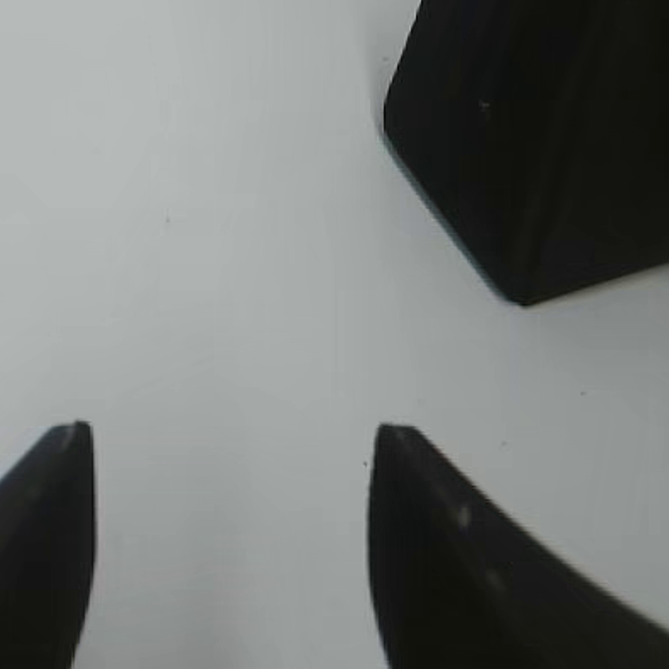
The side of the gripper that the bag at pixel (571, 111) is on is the right.
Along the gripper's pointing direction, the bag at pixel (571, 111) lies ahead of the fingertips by 24 centimetres.
